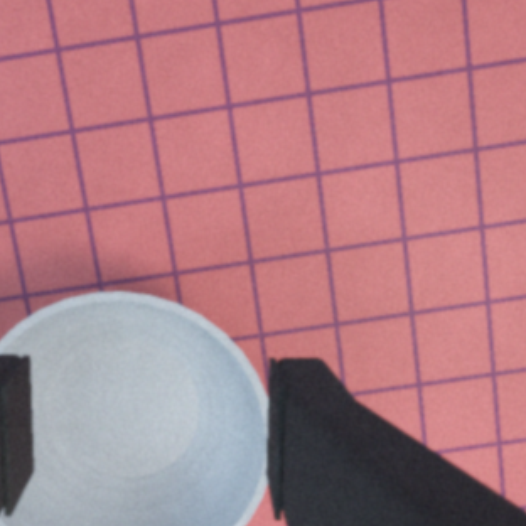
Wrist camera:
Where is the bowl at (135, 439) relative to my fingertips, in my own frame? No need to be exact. 0.02 meters to the left; 0.07 meters down; 0.14 meters forward
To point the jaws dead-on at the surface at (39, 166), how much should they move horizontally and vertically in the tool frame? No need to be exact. 0.05 meters to the left; 0.04 meters up
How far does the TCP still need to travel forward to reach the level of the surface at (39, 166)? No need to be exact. 0.15 meters
